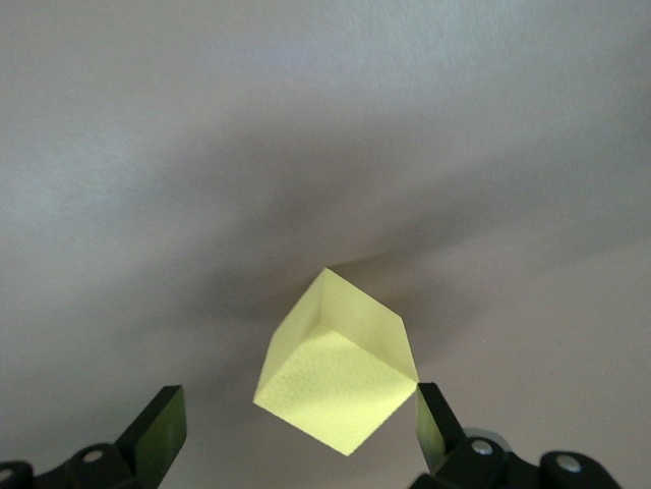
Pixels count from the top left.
> Depth reading at the yellow block at (336, 378) in millimeters? No need to be exact.
191
> What lateral correction lines the TCP up with the yellow block at (336, 378) in millimeters? No need to be exact. Count right as positive.
15
